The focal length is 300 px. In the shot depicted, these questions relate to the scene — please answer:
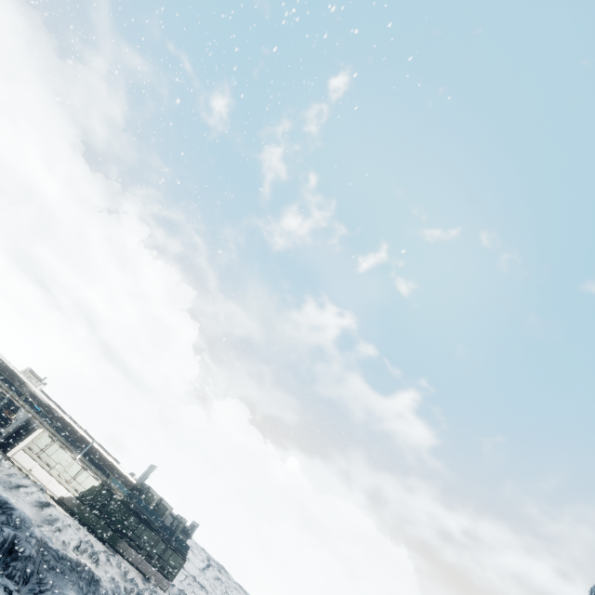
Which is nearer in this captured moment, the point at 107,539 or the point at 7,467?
the point at 7,467

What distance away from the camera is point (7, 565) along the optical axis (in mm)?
11773

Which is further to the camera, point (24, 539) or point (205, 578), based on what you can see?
point (205, 578)

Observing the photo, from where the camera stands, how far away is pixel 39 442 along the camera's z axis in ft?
84.8

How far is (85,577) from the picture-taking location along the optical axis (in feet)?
46.7

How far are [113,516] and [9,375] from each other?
1633 centimetres

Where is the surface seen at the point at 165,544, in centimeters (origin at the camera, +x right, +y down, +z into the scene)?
(-1253, 2335, 2814)

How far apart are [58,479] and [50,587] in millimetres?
17066

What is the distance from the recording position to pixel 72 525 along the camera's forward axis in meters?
23.6

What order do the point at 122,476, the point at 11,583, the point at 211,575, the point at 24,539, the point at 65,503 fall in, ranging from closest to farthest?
the point at 11,583, the point at 24,539, the point at 65,503, the point at 122,476, the point at 211,575

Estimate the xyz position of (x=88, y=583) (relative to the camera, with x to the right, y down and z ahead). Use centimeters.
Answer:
(-1010, 1384, 1440)

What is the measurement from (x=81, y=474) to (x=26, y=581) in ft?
57.2

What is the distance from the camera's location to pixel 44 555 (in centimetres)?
1345

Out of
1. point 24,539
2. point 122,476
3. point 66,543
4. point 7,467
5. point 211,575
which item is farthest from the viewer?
point 211,575

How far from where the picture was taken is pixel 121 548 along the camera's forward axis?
26.3 metres

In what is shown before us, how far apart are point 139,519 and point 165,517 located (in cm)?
339

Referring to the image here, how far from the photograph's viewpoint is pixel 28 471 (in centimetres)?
2486

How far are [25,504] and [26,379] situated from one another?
12.8 metres

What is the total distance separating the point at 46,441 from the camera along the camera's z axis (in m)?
26.2

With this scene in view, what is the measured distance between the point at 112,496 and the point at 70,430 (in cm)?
759

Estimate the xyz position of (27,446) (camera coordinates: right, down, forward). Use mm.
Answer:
(-23022, 12719, 25359)

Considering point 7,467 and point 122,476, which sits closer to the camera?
point 7,467

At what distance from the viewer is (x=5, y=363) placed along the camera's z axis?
28.5 meters
